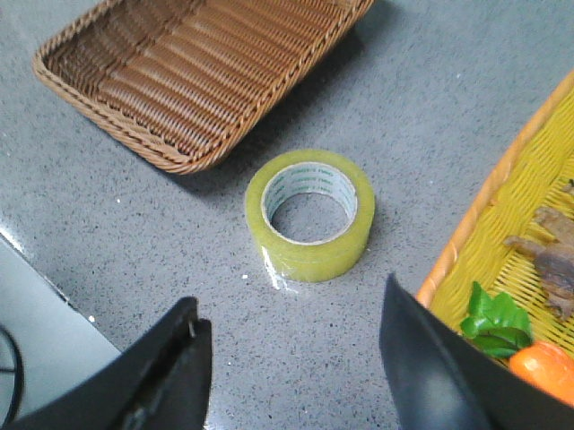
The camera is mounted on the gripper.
With the tape @ (306,170) and the yellow basket @ (526,181) compared, the object at the smaller distance from the fingertips is the tape.
Between the brown basket @ (176,76) and the orange carrot @ (543,363), the one closer to the gripper's fingertips is the orange carrot.
